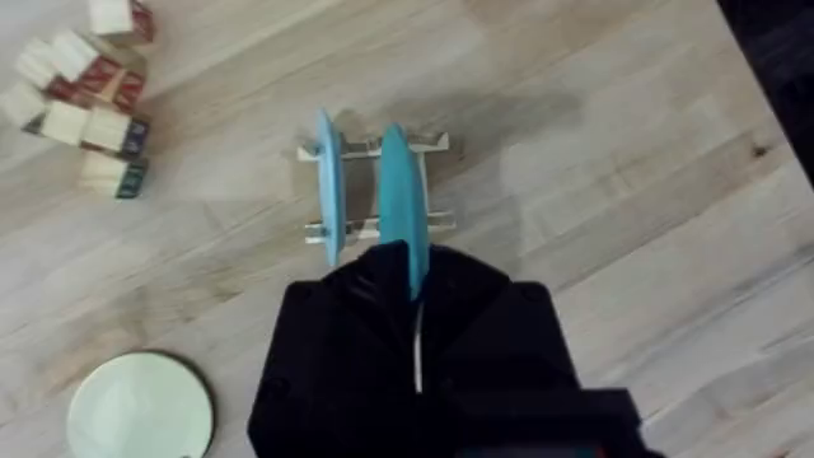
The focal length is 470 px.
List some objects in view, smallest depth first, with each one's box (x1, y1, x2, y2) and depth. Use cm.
wooden alphabet block: [51, 31, 146, 94]; 33.5 cm
wooden alphabet block: [0, 83, 50, 135]; 35.9 cm
wooden alphabet block: [41, 101, 90, 146]; 36.0 cm
wooden alphabet block: [15, 39, 78, 102]; 36.0 cm
wooden alphabet block: [80, 151, 149, 200]; 36.1 cm
wooden alphabet block: [81, 107, 149, 160]; 36.2 cm
wooden alphabet block: [97, 69, 146, 113]; 37.4 cm
light green plate: [67, 352, 214, 458]; 38.8 cm

